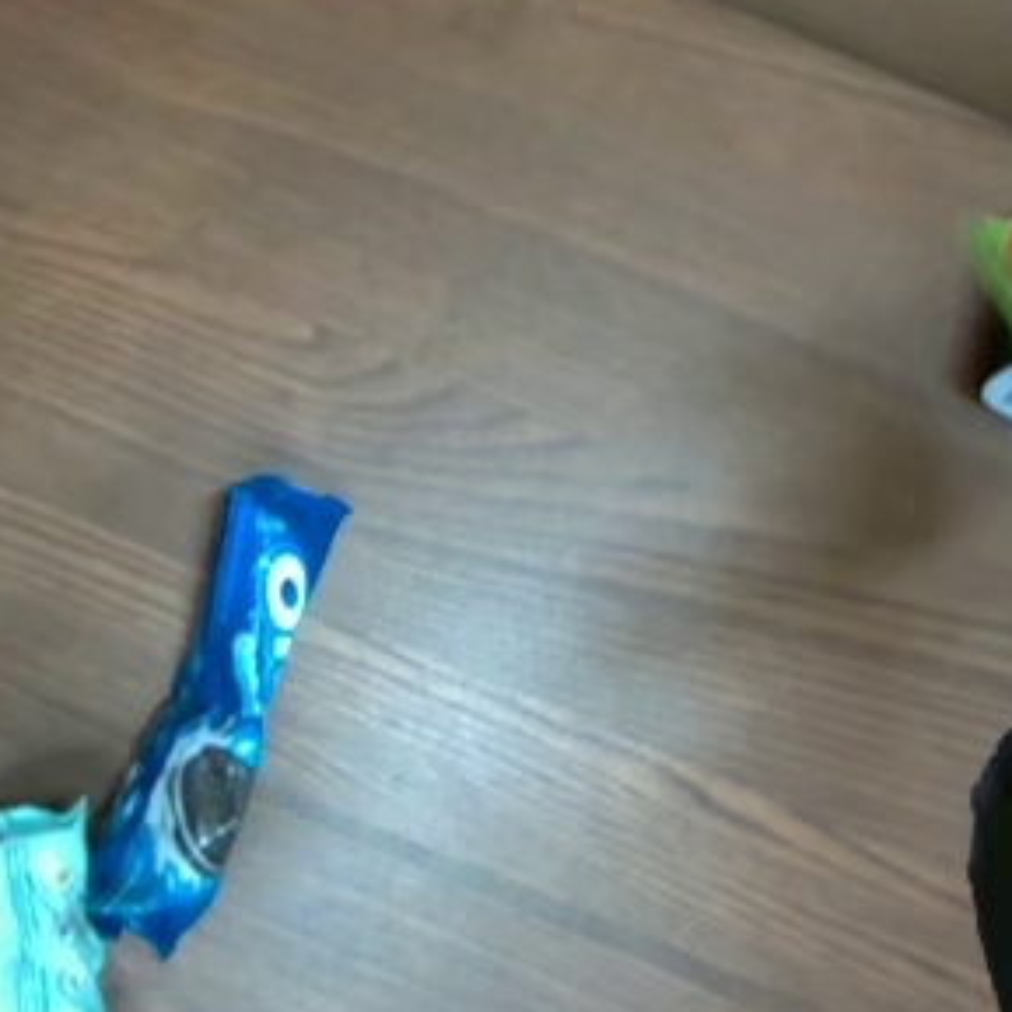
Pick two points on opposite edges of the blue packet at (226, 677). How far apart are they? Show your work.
Real span ≈ 17.7 cm
Edge pixels: (132, 931), (297, 491)
Apparent span = √((297 − 132)² + (931 − 491)²) = 470 px
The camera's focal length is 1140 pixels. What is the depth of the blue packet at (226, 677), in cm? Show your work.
Depth = focal length × real span ÷ apparent span = 1140 × 17.7 ÷ 470 = 42.9 cm
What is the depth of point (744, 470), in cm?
53.0
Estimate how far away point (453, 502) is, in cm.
50.7
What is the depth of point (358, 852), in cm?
46.1
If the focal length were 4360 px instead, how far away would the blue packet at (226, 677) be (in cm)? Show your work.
Depth = focal length × real span ÷ apparent span = 4360 × 17.7 ÷ 470 = 164.2 cm
